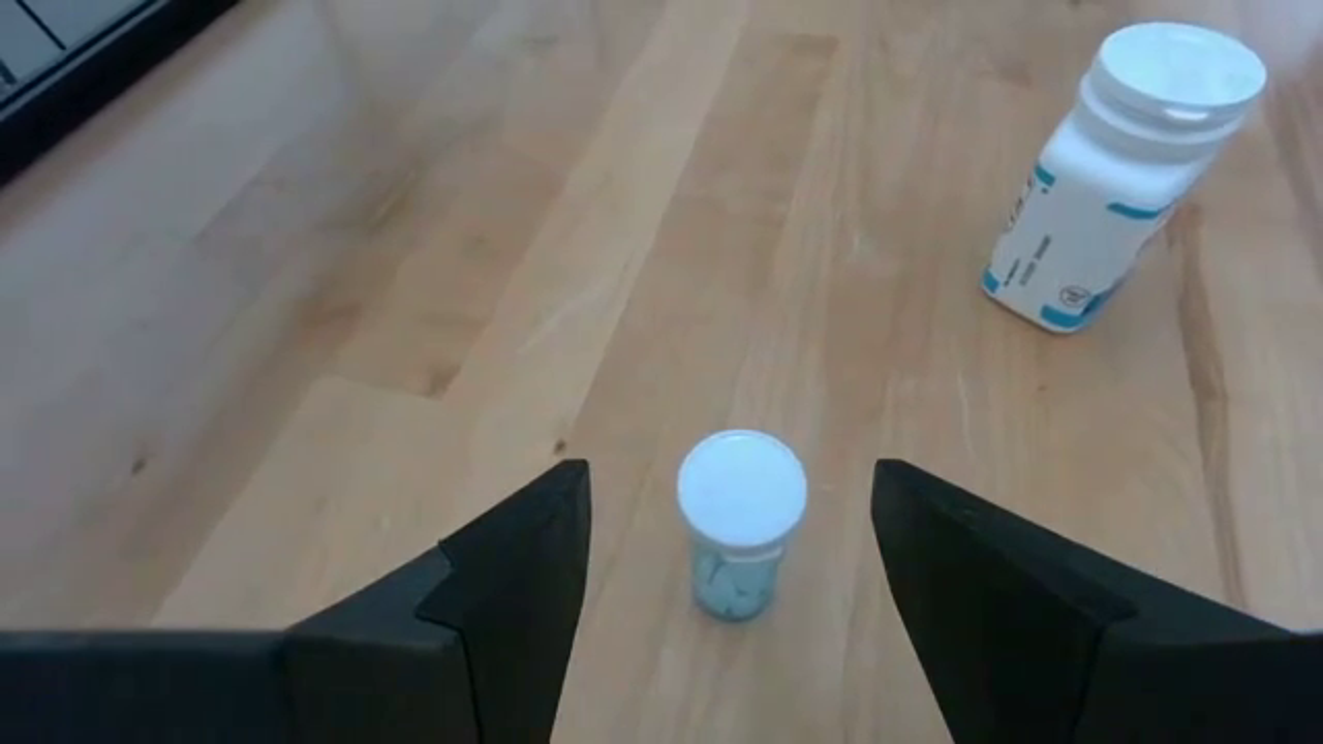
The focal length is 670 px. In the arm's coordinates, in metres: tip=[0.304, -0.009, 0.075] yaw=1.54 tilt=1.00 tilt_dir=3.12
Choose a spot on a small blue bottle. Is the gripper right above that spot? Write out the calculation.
Small blue bottle: pixel (743, 523)
Going straight down, the gripper lands at: (720, 561)
Error right in the picture ≈ 0.005 m
Error up in the picture ≈ 0.006 m
Picture right, in the arm's axes = (cos(yaw), sin(yaw)) = (cos(1.54), sin(1.54)) = (0.031, 1.000)
Picture up, in the arm's axes = (-sin(yaw), cos(yaw)) = (-1.000, 0.031)
Move = error right × picture right + error up × picture up = 0.005 × (0.031, 1.000) + 0.006 × (-1.000, 0.031) = (-0.006, 0.005) m
Goal = tip + move = (0.304, -0.009) + (-0.006, 0.005) = (0.298, -0.004) m
Length of the move = √((-0.006)² + 0.005²) = 0.008 m
Lined up (within 0.02 m)? 0.008 < 0.02, so yes
